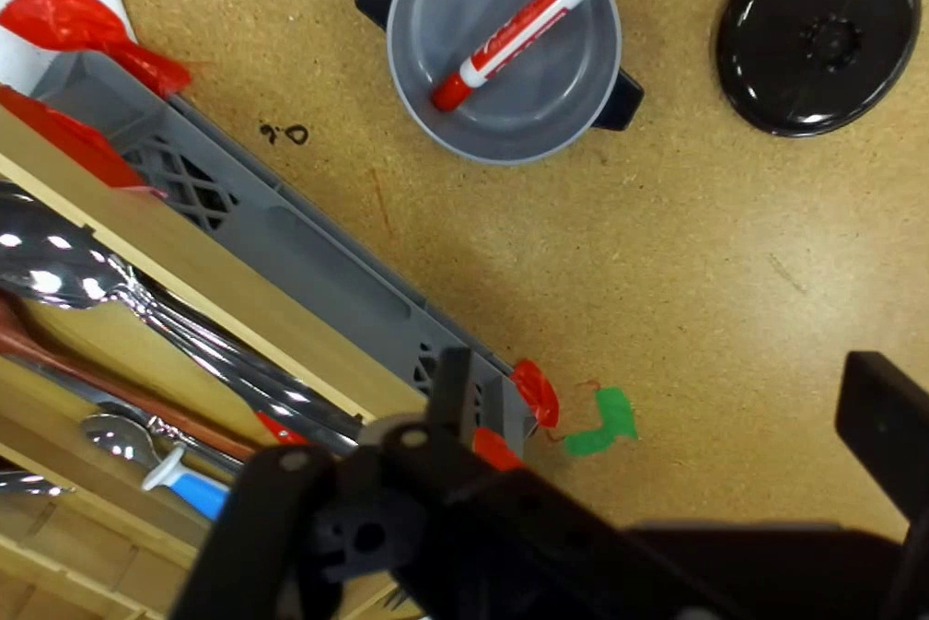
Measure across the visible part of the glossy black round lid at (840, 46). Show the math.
True size ≈ 11.6 cm
Edges: (716, 46), (912, 46)
Size in pixels = 912 − 716 = 196 px
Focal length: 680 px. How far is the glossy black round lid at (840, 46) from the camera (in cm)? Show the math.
Depth = focal length × true size / size in pixels = 680 × 11.6 / 196 = 40.2 cm
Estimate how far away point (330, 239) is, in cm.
45.5
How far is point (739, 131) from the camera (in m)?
0.445
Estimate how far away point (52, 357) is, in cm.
35.3
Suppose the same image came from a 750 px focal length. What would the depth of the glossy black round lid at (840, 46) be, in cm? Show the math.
Depth = focal length × true size / size in pixels = 750 × 11.6 / 196 = 44.4 cm
